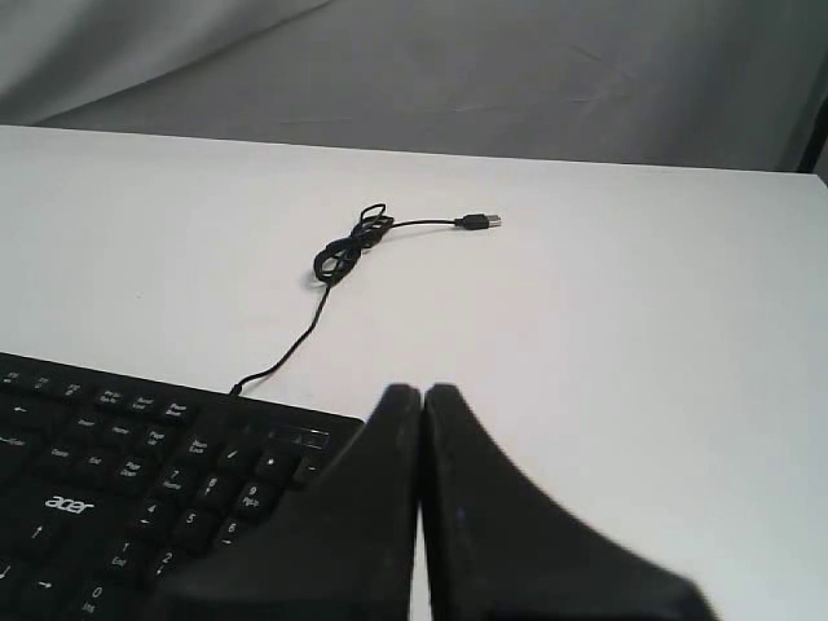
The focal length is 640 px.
relative position of the keyboard near (133,478) wrt fingertips in gripper coords
(in inches) Digits only. Positive means right and down and forward.
(-5.1, 4.5, 5.8)
